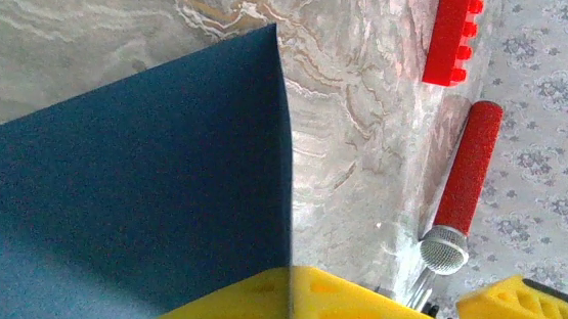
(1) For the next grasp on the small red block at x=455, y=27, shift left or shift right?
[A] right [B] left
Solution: [A]
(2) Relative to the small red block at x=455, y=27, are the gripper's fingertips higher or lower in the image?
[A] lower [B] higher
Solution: [A]
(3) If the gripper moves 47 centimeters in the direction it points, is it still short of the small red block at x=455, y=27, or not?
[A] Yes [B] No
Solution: [B]
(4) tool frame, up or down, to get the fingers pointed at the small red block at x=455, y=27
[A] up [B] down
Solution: [A]
